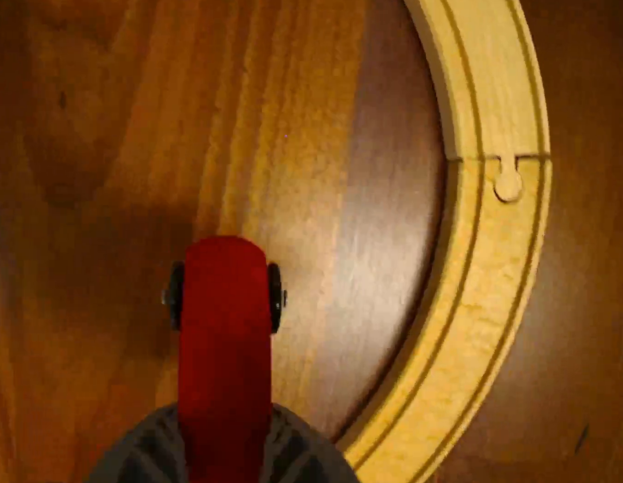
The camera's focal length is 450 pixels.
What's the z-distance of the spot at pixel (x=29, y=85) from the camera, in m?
That's 0.151 m.
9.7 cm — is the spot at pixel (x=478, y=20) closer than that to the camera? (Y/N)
N
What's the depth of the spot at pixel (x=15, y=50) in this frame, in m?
That's 0.149 m.
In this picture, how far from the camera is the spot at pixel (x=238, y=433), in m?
The spot at pixel (x=238, y=433) sits about 0.102 m away.
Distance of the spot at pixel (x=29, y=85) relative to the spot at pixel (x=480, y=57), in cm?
Best guess: 16.7 cm.
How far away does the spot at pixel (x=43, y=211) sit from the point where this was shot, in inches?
6.2 in from the camera.
